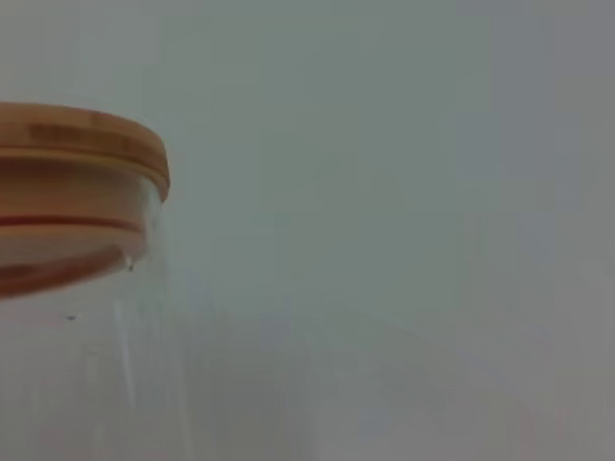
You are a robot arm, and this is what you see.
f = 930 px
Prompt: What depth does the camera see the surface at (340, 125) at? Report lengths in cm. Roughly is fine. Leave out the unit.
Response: 43

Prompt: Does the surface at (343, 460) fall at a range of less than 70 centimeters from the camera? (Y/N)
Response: Y

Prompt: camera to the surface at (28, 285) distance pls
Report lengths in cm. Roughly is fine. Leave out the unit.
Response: 35

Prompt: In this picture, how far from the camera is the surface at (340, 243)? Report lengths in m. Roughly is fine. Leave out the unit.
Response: 0.42

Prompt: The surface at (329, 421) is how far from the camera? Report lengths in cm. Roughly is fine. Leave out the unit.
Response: 41

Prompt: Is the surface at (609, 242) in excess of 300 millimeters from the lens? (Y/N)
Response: Y

